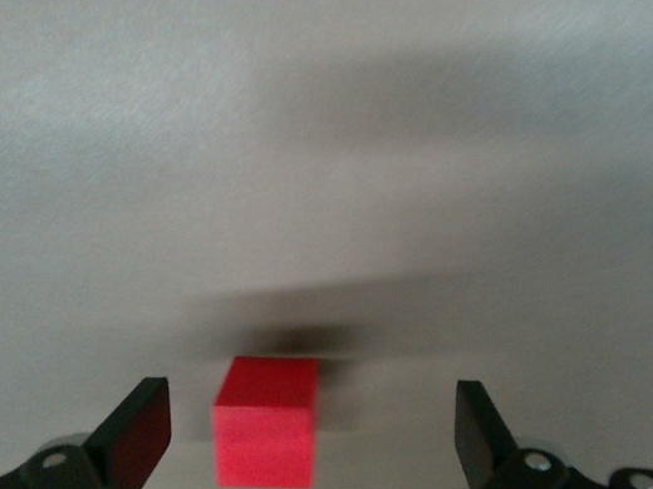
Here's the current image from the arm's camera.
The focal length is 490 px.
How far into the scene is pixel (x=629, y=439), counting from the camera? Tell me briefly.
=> Somewhere near 0.190 m.
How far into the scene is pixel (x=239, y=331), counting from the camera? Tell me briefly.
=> Somewhere near 0.179 m.
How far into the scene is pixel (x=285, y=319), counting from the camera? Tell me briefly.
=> Somewhere near 0.178 m.
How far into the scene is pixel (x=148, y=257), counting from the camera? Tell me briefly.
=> Somewhere near 0.171 m.
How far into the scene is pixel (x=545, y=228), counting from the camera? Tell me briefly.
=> Somewhere near 0.168 m.
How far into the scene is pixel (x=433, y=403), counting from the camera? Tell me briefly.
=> Somewhere near 0.186 m.
